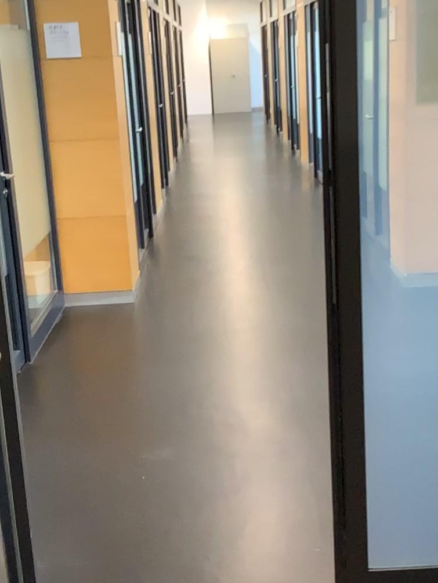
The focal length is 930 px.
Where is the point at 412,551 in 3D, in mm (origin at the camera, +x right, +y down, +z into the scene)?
(577, 776, 2768)

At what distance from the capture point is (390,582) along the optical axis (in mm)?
2698

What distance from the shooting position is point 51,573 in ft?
9.47

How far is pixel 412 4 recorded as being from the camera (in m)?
2.29

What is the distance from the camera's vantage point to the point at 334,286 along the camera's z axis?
97.1 inches

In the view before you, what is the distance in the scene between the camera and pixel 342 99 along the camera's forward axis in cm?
223

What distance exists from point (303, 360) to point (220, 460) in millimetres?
1201

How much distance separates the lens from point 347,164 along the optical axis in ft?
7.51

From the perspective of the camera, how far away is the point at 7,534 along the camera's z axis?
2559 millimetres

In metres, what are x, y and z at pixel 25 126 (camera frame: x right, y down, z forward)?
(-1.04, -0.89, 4.98)

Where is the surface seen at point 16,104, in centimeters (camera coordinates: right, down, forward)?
(-107, -99, 488)

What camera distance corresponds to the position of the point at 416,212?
7.91 feet

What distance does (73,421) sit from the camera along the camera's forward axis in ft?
13.6
